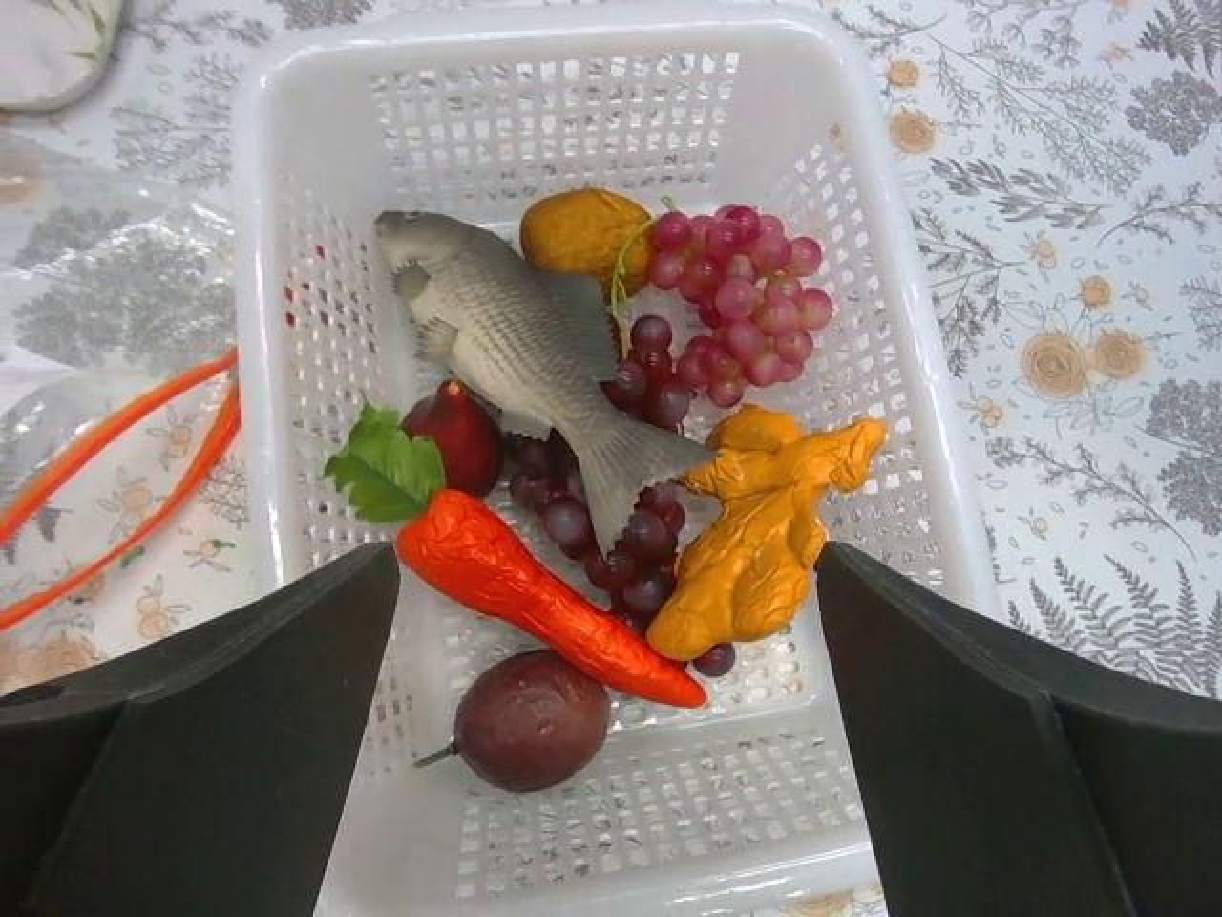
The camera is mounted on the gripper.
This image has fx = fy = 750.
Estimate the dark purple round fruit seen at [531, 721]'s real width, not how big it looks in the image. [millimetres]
approx. 57 mm

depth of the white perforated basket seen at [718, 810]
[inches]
approx. 12.0 in

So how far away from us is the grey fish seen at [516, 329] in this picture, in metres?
approx. 0.321 m

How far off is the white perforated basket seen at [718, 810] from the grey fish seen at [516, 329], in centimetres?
approx. 21.7 cm

